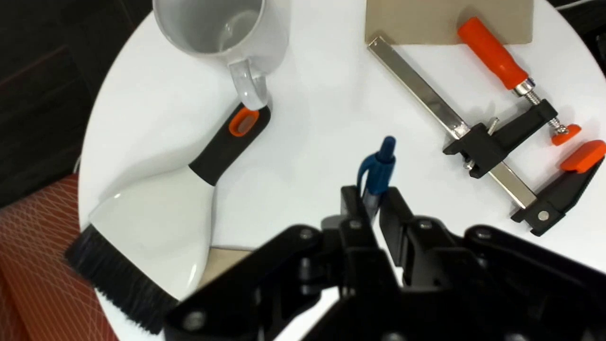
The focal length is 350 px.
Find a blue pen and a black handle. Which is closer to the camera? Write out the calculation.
Blue pen: at (377, 165), depth ≈ 15.9 cm
Black handle: at (234, 136), depth ≈ 35.6 cm
Depths: 15.9 < 35.6
Closer to the camera: blue pen
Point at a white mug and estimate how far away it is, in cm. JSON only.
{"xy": [230, 31], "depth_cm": 37.4}
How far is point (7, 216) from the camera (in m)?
0.659
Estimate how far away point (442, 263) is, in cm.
9.7
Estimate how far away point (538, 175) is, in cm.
35.1
